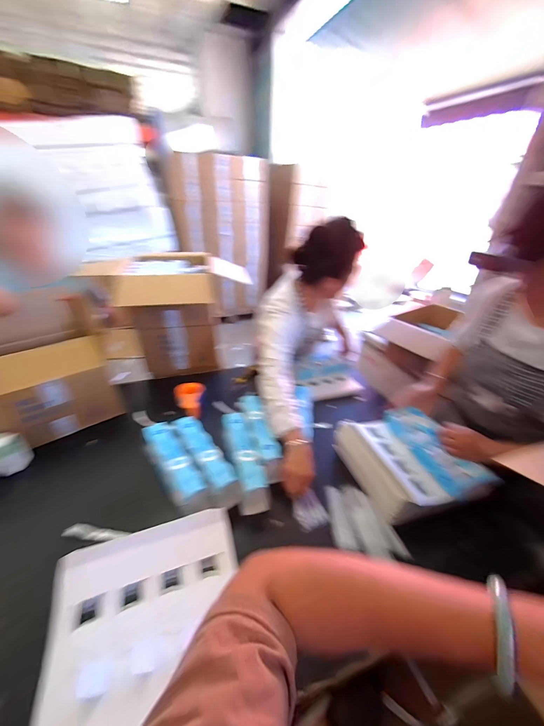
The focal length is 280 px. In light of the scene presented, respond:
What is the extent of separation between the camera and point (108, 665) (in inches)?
15.97

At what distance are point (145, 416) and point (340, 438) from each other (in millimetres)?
634

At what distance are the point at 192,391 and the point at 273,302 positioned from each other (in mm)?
422

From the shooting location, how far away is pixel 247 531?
668mm

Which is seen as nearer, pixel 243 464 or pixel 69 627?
pixel 69 627

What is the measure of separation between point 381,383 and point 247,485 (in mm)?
1153

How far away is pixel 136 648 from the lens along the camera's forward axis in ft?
1.39

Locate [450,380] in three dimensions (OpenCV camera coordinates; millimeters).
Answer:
(519, 50, 817)

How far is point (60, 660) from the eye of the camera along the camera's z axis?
0.41 meters

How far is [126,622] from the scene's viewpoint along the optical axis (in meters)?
0.45

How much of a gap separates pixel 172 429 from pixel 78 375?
0.35 metres

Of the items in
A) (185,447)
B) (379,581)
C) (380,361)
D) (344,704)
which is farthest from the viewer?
(380,361)

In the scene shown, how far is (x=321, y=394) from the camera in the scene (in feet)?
3.69

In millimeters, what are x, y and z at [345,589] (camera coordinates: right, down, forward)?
(60, 185, 230)

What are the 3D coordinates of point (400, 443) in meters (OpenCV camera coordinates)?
(0.369, 0.231, 0.809)

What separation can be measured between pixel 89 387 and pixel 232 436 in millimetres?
499

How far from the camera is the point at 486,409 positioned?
735 mm

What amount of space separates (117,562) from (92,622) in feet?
0.26

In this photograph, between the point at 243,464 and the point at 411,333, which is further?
the point at 411,333

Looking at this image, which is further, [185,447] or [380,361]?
[380,361]

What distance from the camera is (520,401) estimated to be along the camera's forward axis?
2.157 feet

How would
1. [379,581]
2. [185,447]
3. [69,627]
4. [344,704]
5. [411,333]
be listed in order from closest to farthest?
[379,581] < [69,627] < [344,704] < [185,447] < [411,333]

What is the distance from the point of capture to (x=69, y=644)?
423 millimetres
